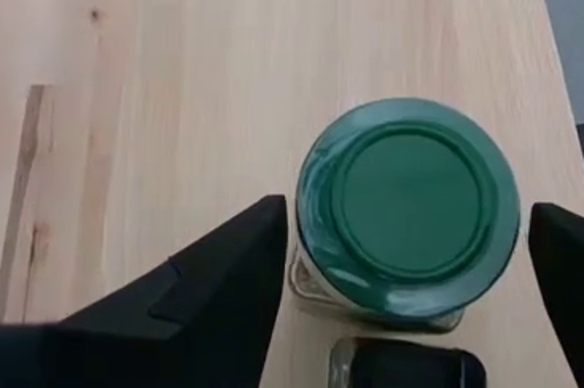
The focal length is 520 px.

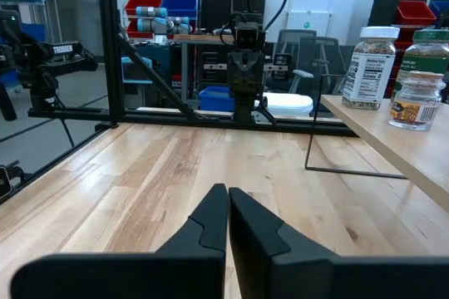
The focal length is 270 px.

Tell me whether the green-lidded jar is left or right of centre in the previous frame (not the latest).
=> right
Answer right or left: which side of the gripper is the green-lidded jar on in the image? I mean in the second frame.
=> right
